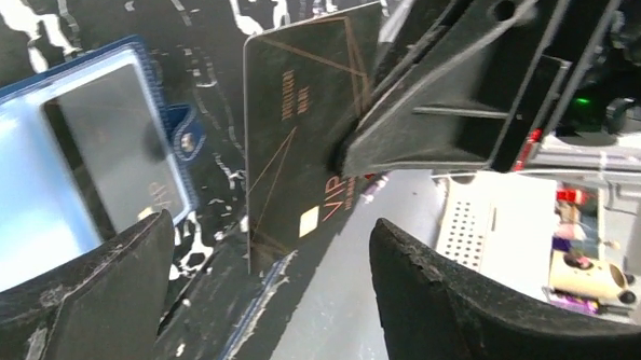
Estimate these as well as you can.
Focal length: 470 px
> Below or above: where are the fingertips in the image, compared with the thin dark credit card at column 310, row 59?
below
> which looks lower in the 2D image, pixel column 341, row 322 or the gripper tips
pixel column 341, row 322
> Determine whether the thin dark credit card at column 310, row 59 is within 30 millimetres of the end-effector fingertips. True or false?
false
